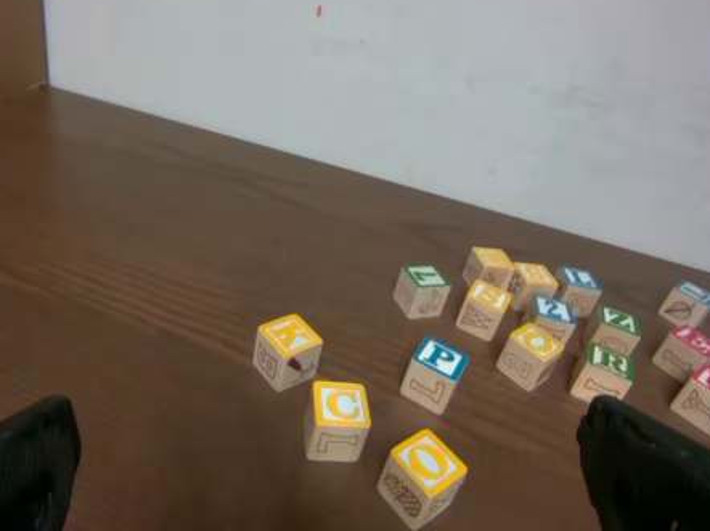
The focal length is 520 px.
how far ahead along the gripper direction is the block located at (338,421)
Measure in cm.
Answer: 13.0 centimeters
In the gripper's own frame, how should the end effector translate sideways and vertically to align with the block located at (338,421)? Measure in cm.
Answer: 0.7 centimeters right and 12.9 centimeters down
